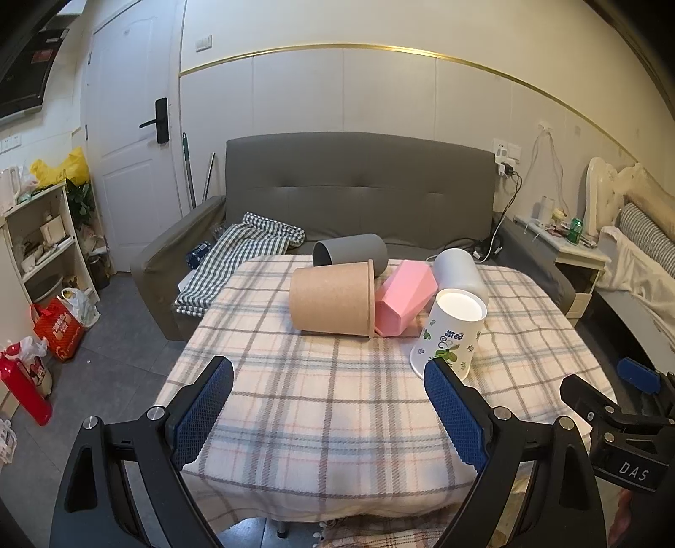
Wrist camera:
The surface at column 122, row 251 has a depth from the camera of 137.8 cm.
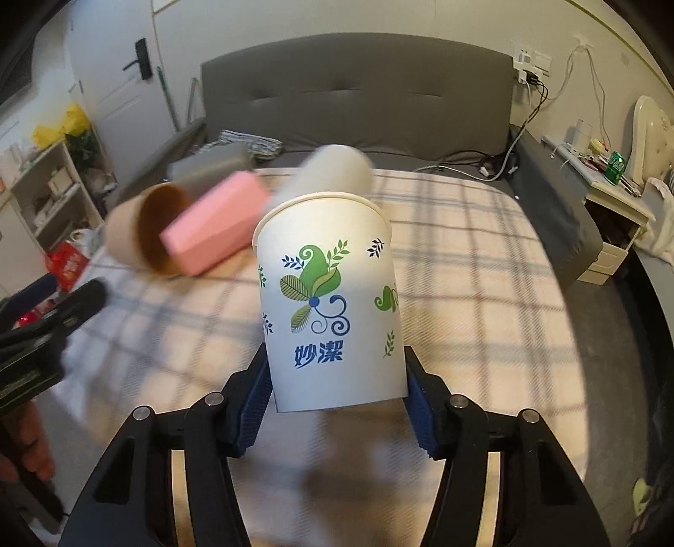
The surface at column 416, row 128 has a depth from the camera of 71.6 cm.
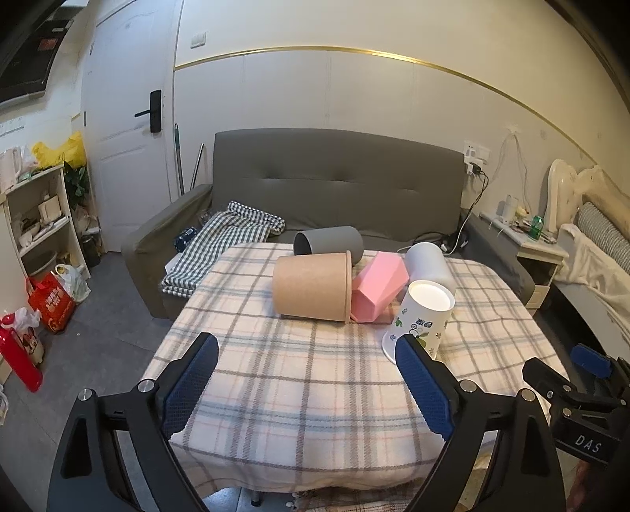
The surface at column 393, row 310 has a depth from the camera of 32.7 cm.
